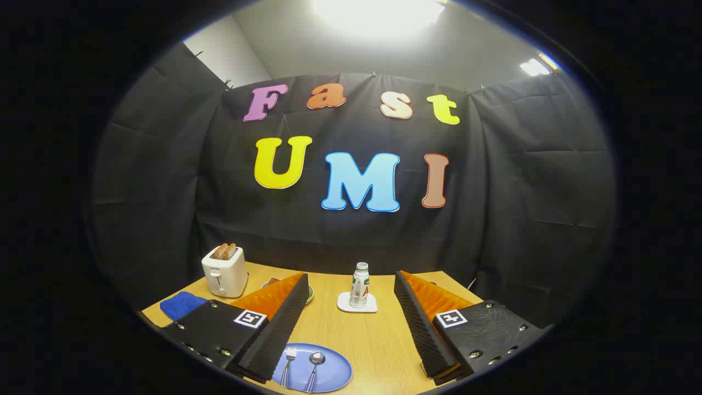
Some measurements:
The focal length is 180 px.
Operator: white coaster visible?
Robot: Yes.
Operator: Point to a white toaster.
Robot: (224, 271)
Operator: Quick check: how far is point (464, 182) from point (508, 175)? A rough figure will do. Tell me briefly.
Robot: Going straight from point (464, 182) to point (508, 175) covers 26 cm.
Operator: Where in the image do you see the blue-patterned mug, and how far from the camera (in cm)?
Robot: I'd need a view that shows the blue-patterned mug, and this one doesn't.
